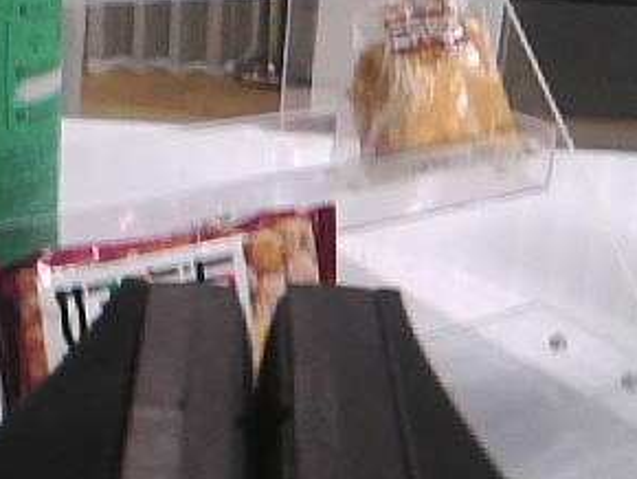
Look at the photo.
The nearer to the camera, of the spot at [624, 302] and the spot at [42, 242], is the spot at [42, 242].
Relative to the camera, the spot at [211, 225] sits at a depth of 407 mm.
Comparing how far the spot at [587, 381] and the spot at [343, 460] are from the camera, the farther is the spot at [587, 381].
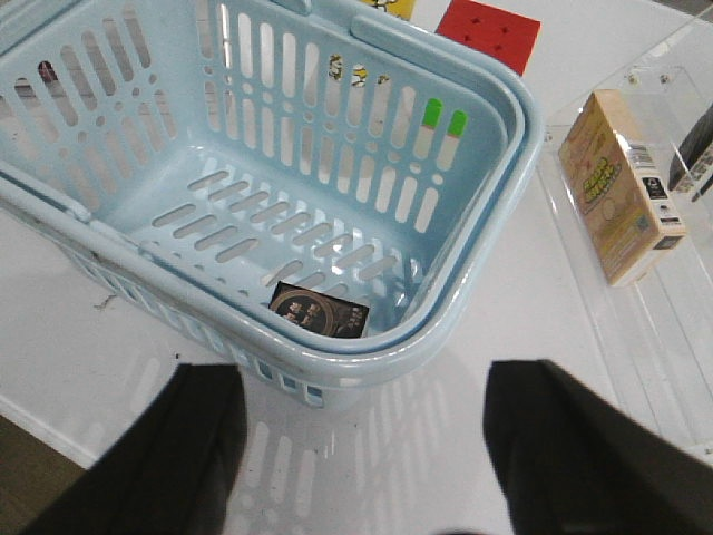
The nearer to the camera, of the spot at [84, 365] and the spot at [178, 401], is the spot at [178, 401].
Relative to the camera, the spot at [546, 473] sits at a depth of 82 mm.
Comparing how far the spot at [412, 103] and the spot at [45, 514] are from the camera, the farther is the spot at [412, 103].
